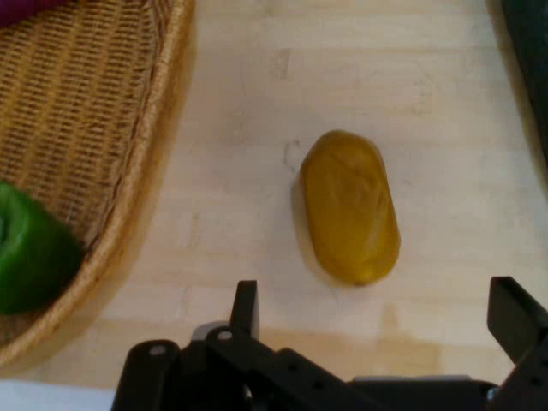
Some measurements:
Operator: Moving the green bell pepper at (x=30, y=253) away from the photo's centre by pushing: which side is the pusher on, left or right?
Robot: right
Operator: If objects are stored in an array ordered by image column, with index 0 at the left, which gets the last index: the green bell pepper at (x=30, y=253) or the yellow-brown potato at (x=348, y=205)?
Robot: the yellow-brown potato
Operator: Which vertical edge of the picture, right or left, is furthest from the wooden cutting board at (x=410, y=77)?
Robot: left
